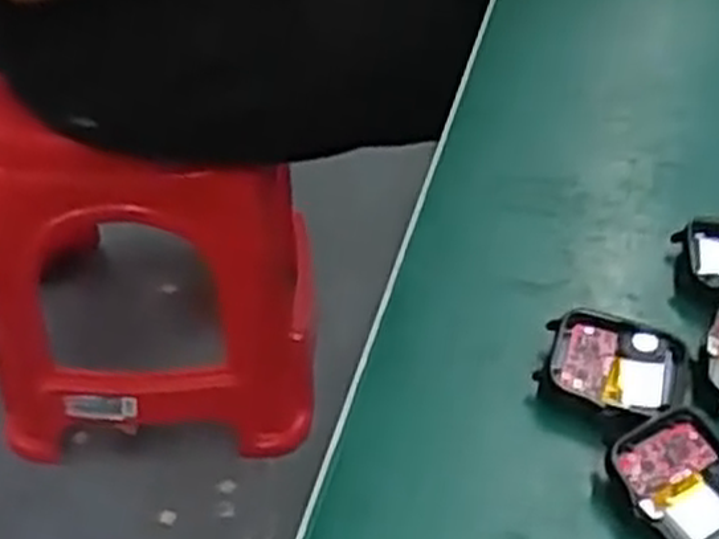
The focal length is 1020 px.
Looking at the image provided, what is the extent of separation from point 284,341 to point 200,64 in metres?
0.478

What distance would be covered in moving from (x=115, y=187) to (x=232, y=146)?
14.9 cm

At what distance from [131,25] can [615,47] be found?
33.3 cm

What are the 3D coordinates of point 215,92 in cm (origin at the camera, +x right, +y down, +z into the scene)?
(-10.0, -12.0, 72.4)

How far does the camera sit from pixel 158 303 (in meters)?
1.333

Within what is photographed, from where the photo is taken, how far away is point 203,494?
112.3 centimetres

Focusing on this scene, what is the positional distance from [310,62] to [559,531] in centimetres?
47.1

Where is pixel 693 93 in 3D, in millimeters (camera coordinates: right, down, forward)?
(144, -75, 456)

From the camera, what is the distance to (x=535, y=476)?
0.312m

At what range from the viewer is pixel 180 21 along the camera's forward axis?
26.92 inches

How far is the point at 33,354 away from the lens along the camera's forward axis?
1.027 metres

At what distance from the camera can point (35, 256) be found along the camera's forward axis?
0.954m

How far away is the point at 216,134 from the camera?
31.12 inches

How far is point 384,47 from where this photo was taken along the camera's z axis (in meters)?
0.688

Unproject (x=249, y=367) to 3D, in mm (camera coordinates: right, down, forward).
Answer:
(-120, 109, 1109)

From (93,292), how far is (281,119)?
0.602 m

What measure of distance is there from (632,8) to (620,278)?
0.194 metres

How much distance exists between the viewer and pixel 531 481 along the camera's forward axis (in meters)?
0.311
